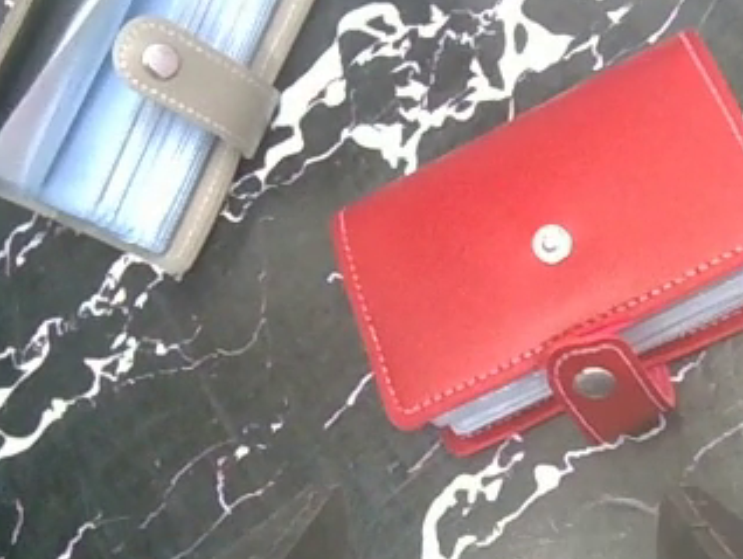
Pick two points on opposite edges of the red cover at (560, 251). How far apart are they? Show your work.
True size: about 8.2 cm
Edges: (496, 130), (651, 424)
Size in pixels = sqrt((651 - 496)^2 + (424 - 130)^2) = 332 px
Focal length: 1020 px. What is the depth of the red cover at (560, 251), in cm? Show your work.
Distance = focal length * true size / size in pixels = 1020 * 8.2 / 332 = 25.2 cm
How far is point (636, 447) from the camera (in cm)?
26.4
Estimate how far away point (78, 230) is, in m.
0.330
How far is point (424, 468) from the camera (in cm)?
28.0
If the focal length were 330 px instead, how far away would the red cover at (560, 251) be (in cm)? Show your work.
Distance = focal length * true size / size in pixels = 330 * 8.2 / 332 = 8.2 cm
